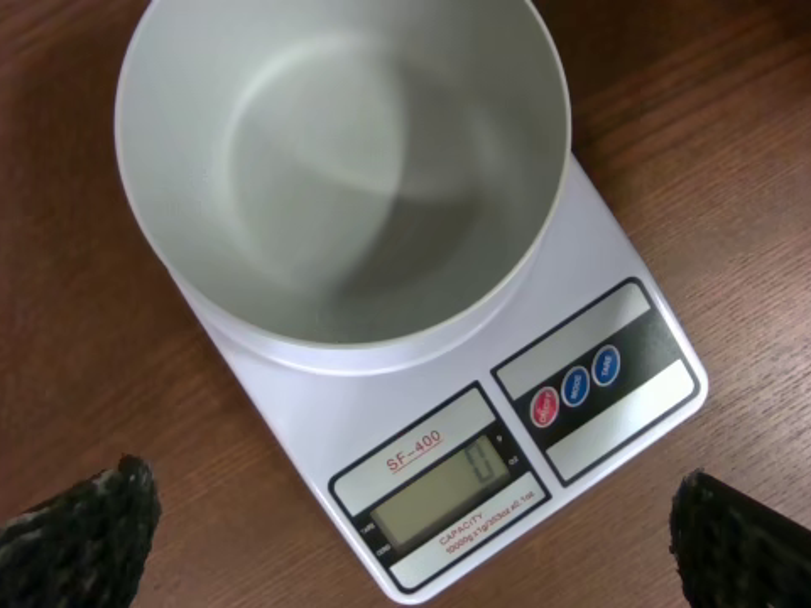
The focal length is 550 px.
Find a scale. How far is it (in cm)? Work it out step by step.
Location: (448, 448)
Opposite edges: (294, 462), (629, 243)
Apparent size = √((629 − 294)² + (462 − 243)²) = 400 px
Physical size ≈ 15.1 cm
Depth = focal length × physical size ÷ apparent size = 550 × 15.1 ÷ 400 = 20.8 cm
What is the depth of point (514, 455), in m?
0.210
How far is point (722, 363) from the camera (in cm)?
23.5
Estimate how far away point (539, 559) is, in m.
0.227
